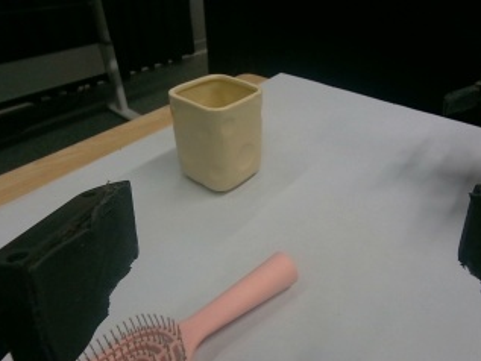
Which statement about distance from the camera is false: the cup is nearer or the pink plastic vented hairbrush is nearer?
The cup is nearer.
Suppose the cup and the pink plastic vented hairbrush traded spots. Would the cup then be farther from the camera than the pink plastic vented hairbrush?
No.
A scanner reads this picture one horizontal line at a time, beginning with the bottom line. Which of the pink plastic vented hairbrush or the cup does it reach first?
The pink plastic vented hairbrush.
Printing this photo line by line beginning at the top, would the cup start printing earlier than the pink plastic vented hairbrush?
Yes.
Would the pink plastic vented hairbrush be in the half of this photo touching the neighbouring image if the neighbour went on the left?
Yes.
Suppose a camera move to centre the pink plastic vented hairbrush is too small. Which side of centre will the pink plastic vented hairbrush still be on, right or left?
Left.
